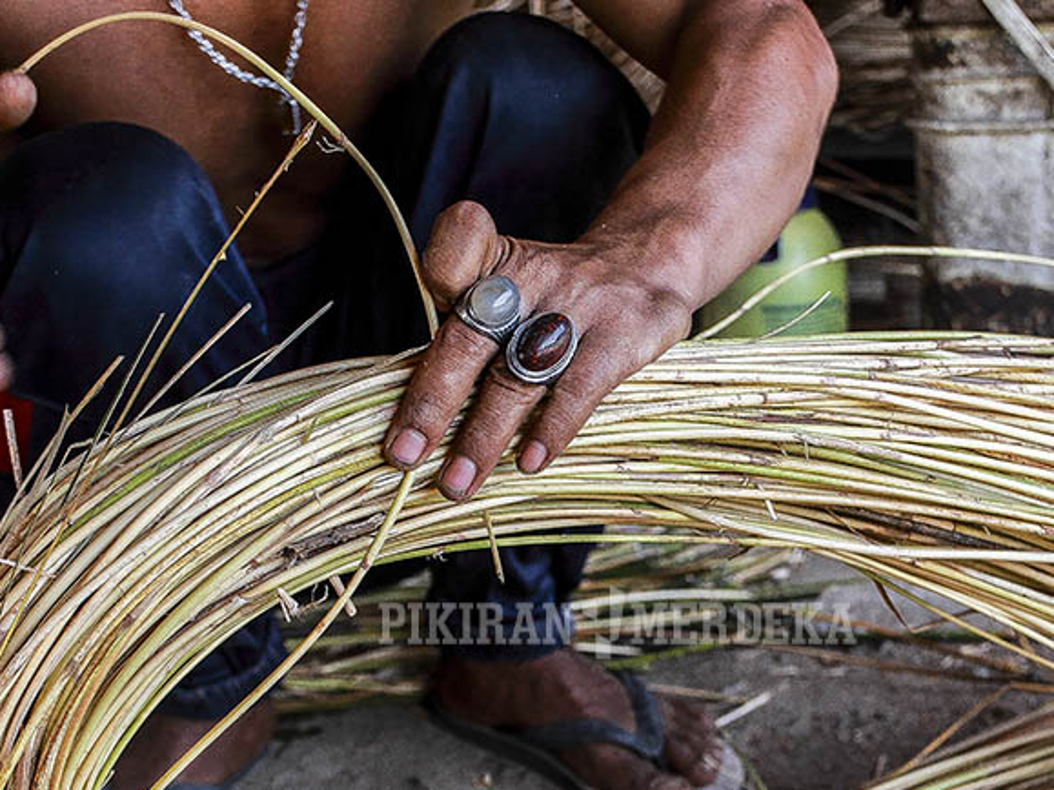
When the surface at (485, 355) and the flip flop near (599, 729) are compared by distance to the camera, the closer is the surface at (485, 355).
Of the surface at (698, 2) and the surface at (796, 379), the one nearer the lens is the surface at (796, 379).
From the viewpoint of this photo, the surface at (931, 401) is 1023mm away.
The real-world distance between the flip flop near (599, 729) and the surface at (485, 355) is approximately 453mm.
